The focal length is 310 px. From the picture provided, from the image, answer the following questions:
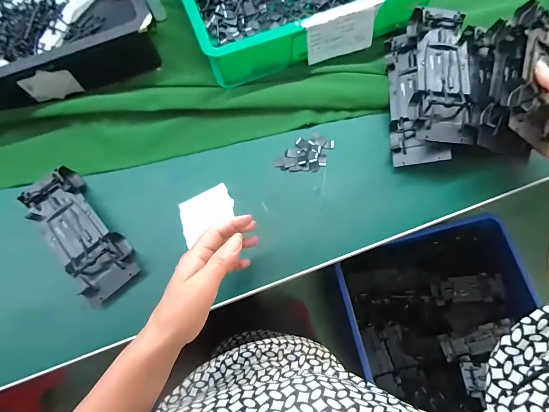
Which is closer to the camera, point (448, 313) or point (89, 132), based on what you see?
point (89, 132)

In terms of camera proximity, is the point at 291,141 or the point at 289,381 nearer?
the point at 289,381

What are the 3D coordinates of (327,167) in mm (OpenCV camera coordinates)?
(78, -55, 440)

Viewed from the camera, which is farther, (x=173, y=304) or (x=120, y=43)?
(x=120, y=43)

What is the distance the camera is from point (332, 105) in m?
0.467

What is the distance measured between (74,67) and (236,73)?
22.5 centimetres

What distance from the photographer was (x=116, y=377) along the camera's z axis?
0.951ft

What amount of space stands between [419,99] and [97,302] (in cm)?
48.6

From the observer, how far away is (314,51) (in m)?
0.447

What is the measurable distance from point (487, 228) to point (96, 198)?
3.061ft

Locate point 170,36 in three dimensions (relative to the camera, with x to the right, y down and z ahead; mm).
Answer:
(-174, -289, 543)

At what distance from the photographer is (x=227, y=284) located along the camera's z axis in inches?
16.07

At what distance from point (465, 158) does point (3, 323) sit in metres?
0.785

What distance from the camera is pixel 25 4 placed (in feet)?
1.798

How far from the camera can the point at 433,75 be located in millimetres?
392

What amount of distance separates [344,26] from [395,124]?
0.153m

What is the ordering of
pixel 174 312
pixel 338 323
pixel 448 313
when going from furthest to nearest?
1. pixel 338 323
2. pixel 448 313
3. pixel 174 312

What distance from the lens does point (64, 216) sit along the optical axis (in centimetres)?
43.5

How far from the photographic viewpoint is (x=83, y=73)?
0.469 meters

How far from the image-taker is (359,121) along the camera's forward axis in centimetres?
45.2

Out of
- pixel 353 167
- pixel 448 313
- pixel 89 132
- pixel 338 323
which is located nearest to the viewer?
pixel 353 167

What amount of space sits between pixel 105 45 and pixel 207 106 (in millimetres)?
147

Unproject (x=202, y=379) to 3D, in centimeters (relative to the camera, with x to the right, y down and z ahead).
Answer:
(-9.4, 23.3, 42.4)
